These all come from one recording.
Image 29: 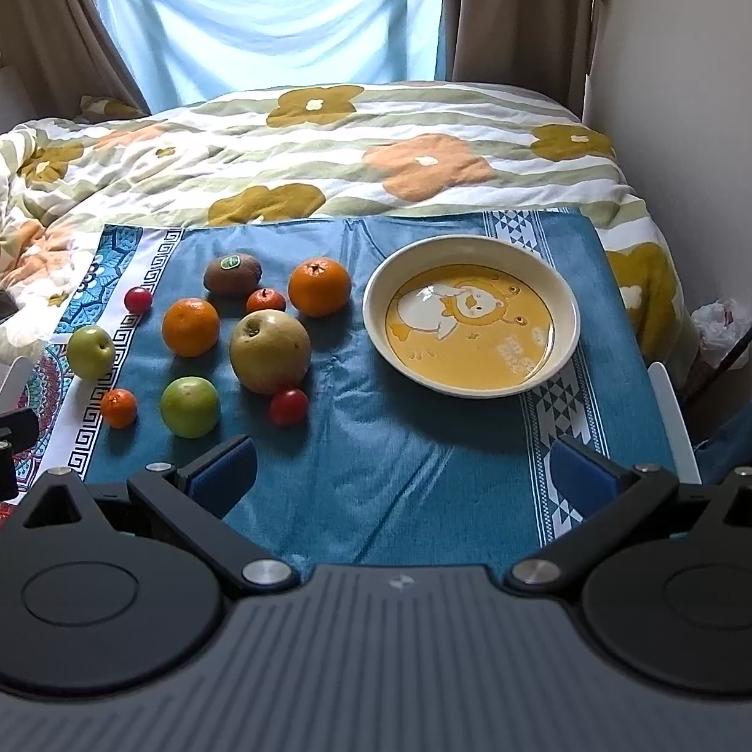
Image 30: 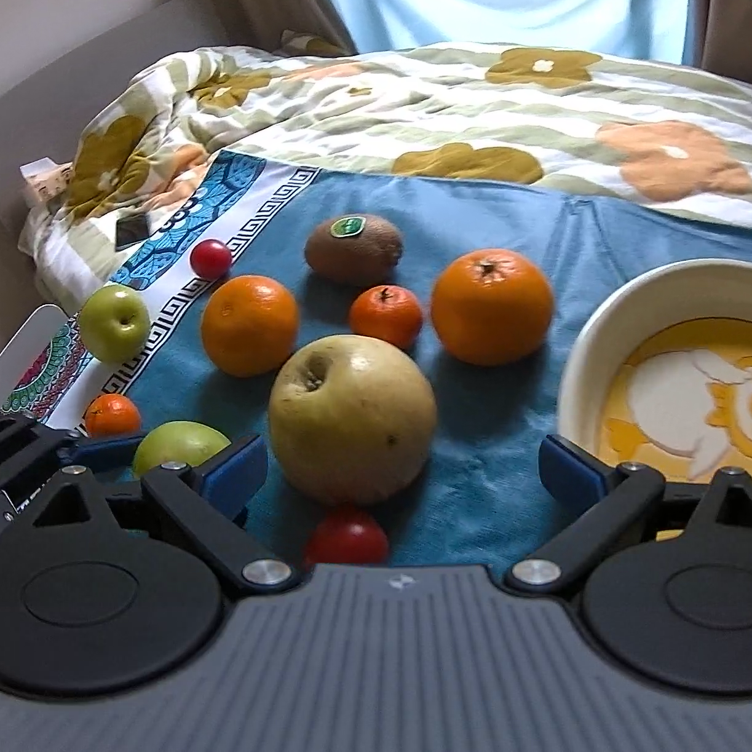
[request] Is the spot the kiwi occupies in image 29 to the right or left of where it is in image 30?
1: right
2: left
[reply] 2
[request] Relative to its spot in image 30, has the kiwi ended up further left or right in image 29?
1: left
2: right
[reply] 1
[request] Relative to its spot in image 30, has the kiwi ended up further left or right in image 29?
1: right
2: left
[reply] 2
